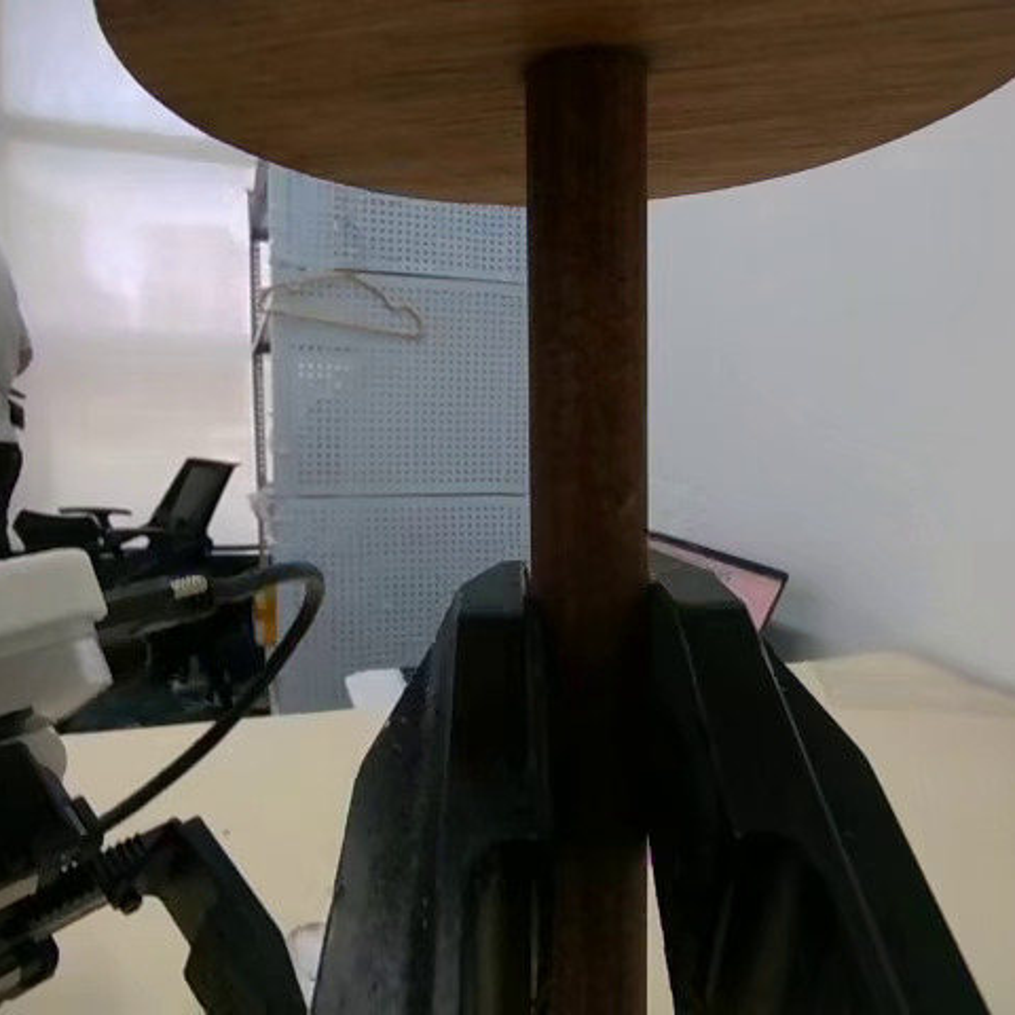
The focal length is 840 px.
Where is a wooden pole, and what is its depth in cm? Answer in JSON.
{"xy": [584, 94], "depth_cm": 8.5}
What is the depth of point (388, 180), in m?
0.12
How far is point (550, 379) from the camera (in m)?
0.08
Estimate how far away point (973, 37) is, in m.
0.08
